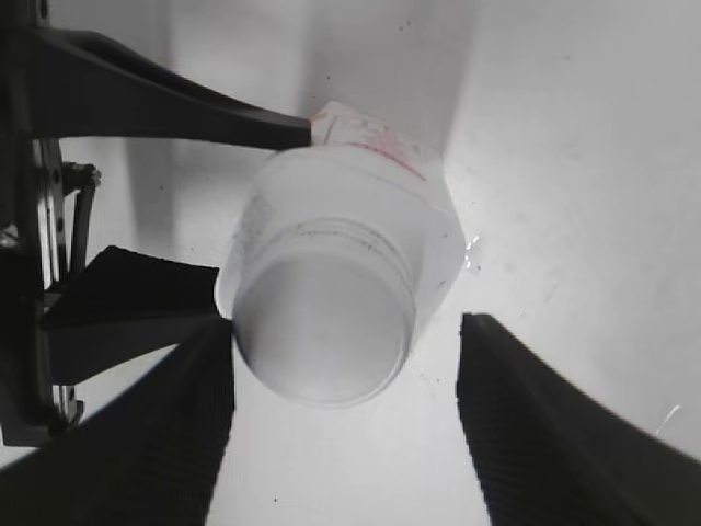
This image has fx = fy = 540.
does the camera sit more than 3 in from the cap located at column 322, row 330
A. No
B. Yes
B
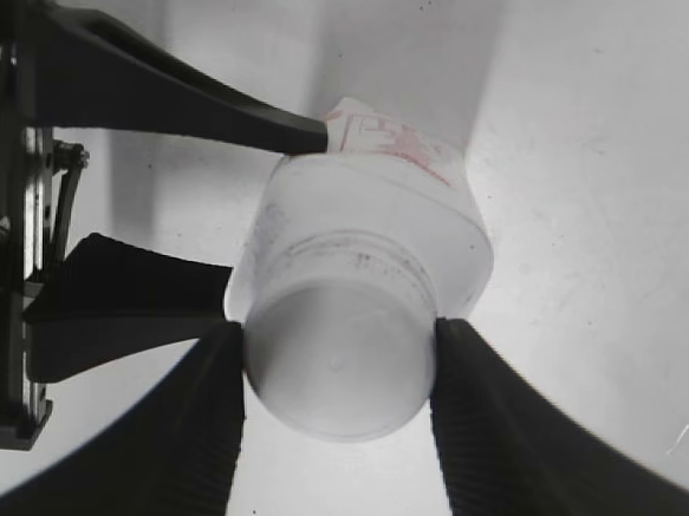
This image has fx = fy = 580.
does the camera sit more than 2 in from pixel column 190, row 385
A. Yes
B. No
A
